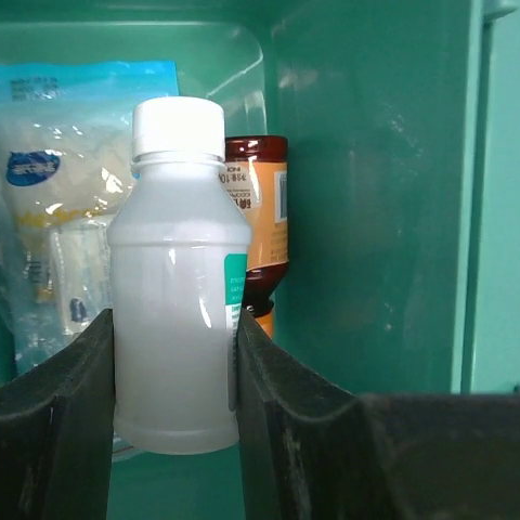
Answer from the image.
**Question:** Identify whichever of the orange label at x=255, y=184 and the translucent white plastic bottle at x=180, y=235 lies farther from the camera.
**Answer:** the orange label

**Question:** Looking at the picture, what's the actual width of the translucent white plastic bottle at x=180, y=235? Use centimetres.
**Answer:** ~4.0 cm

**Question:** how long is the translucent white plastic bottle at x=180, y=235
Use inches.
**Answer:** ~3.9 in

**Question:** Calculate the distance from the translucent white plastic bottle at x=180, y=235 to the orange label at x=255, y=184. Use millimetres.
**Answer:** ~80 mm

